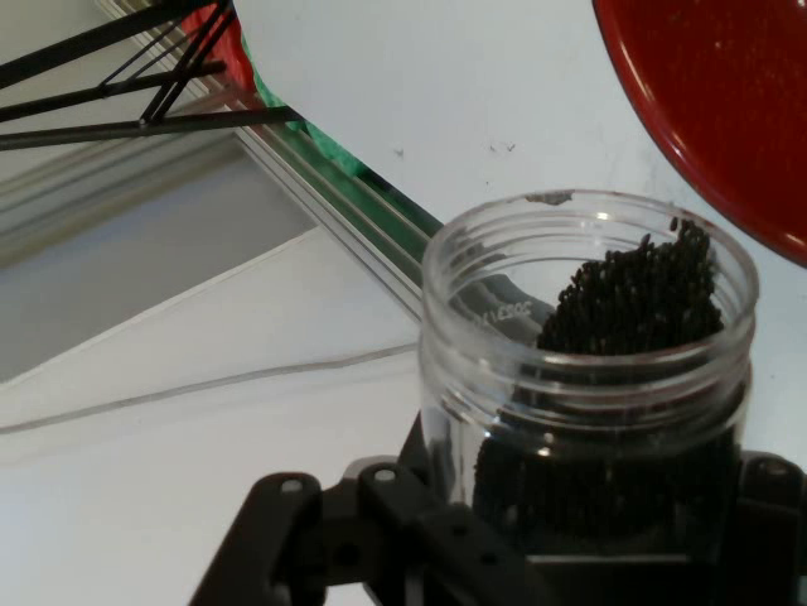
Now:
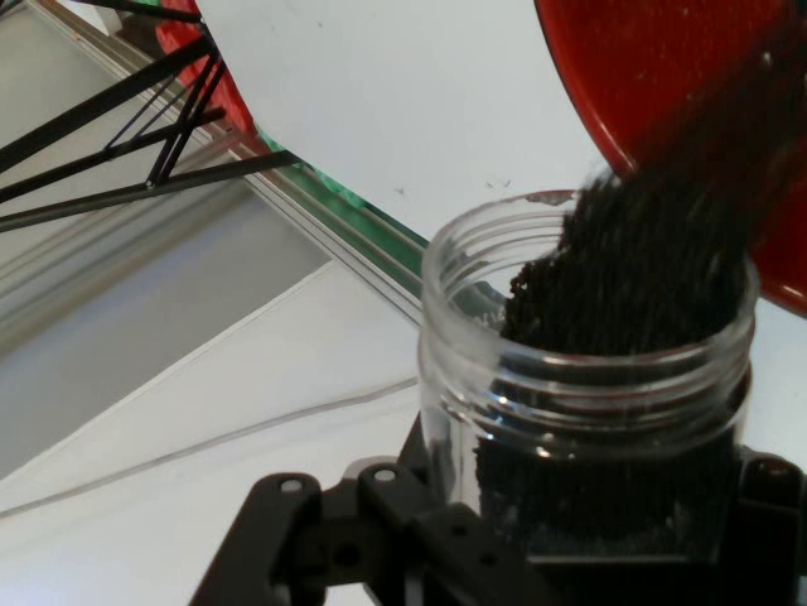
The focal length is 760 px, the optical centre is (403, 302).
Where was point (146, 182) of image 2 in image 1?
[140, 120]
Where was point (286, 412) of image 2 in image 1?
[255, 369]
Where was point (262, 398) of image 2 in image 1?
[233, 353]
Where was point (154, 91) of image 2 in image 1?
[152, 37]
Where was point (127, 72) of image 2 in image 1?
[124, 13]
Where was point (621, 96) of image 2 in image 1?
[654, 43]
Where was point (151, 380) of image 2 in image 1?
[121, 324]
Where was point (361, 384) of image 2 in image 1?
[333, 350]
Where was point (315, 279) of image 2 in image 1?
[299, 243]
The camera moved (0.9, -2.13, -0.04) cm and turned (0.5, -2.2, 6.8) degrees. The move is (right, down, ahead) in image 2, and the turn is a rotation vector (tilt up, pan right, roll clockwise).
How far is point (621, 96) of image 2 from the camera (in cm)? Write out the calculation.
In image 1: (654, 43)
Lens distortion: small
With the camera's turn undone = (654, 43) rotated by (-0.5, 2.2, -6.8) degrees = (653, 17)
Disparity in y = 17 - 96 = -79 px
Pixels from centre = 17 - 302 = -285 px
Depth = (focal length · move down - pixels from centre · move ahead) / disparity = (760 · (-2.13) - (-285) · (-0.04)) / (-79) = (-1618.8 - 11.4) / (-79) = -1630.2 / (-79) = 20.6 cm
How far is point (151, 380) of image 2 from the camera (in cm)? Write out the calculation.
In image 1: (121, 324)
Lens distortion: small
With the camera's turn undone = (121, 324) rotated by (-0.5, 2.2, -6.8) degrees = (158, 361)
Disparity in y = 361 - 380 = -19 px
Pixels from centre = 361 - 302 = 59 px
Depth = (focal length · move down - pixels from centre · move ahead) / disparity = (760 · (-2.13) - 59 · (-0.04)) / (-19) = (-1618.8 - (-2.36)) / (-19) = -1616.44 / (-19) = 85.1 cm
